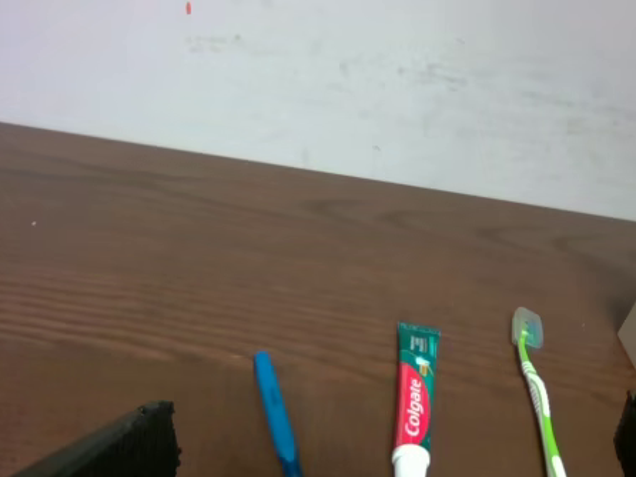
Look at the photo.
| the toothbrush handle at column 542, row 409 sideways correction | 106mm to the right |
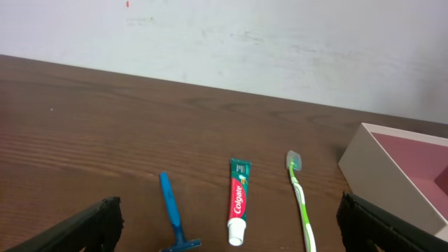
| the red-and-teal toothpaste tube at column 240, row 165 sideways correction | 23mm to the right |
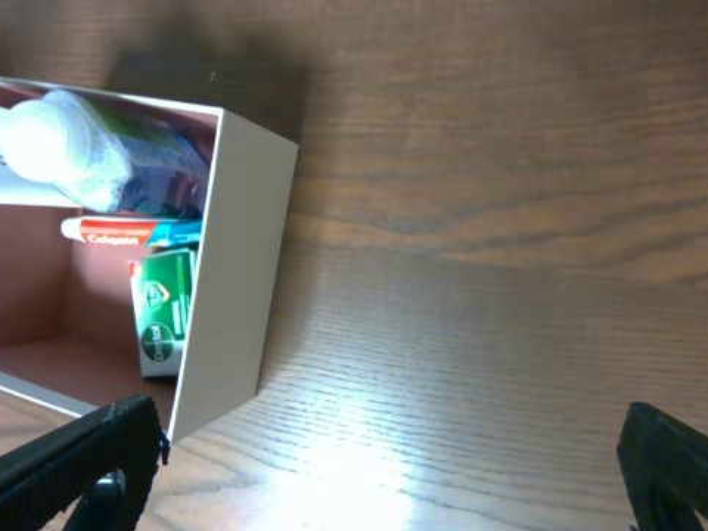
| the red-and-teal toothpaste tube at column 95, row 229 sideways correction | 220mm to the left |
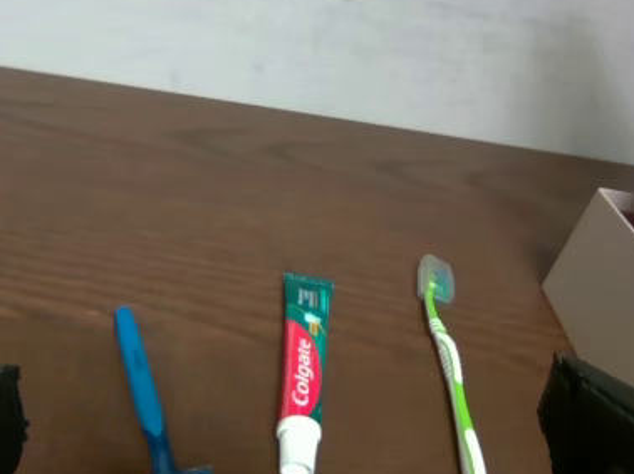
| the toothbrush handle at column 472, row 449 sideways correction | 101mm to the right |
